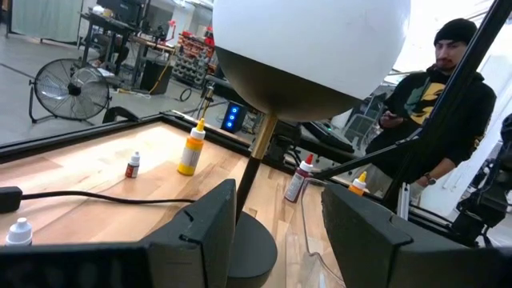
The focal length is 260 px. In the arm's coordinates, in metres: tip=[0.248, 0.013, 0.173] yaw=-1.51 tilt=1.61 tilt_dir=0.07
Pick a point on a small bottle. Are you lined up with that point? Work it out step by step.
Small bottle: at (132, 167)
Spot straight below the gripper: below the picture
Gap right in the picture ≈ -0.183 m
Gap up in the picture ≈ 0.346 m
Picture right, in the arm's axes = (cos(yaw), sin(yaw)) = (cos(-1.51), sin(-1.51)) = (0.061, -0.998)
Picture up, in the arm's axes = (-sin(yaw), cos(yaw)) = (0.998, 0.061)
Move = gap right × picture right + gap up × picture up = -0.183 × (0.061, -0.998) + 0.346 × (0.998, 0.061) = (0.334, 0.204) m
Target = tip + move = (0.248, 0.013) + (0.334, 0.204) = (0.582, 0.217) m
Length of the move = √(0.334² + 0.204²) = 0.391 m
Lined up (within 0.02 m)? 0.391 ≥ 0.02, so no
